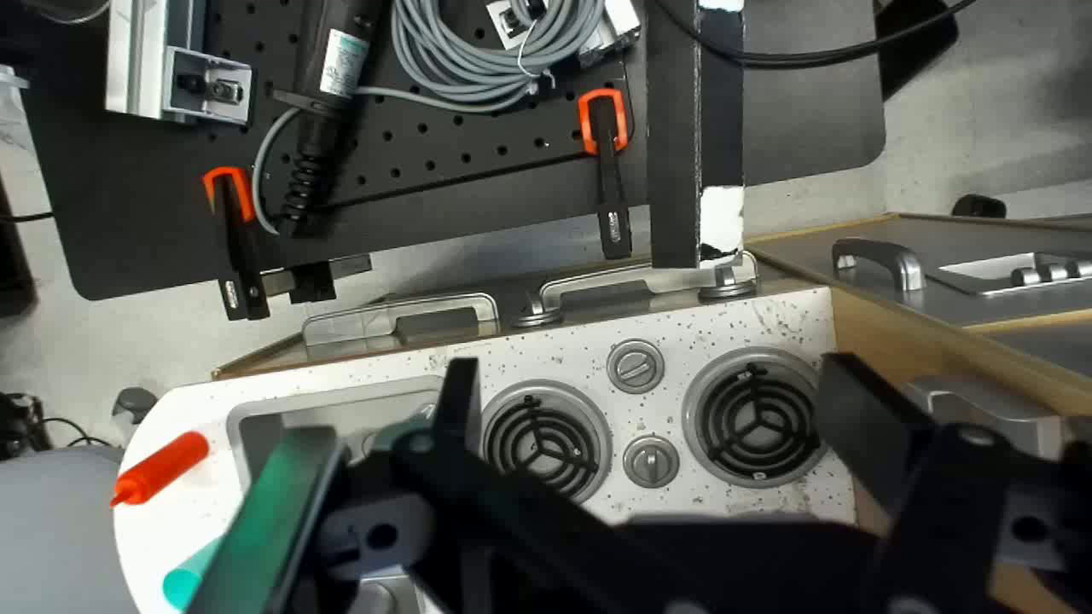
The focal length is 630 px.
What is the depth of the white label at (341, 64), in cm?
39.2
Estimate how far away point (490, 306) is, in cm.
72.2
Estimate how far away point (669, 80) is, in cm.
39.1
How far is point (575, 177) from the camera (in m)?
0.43
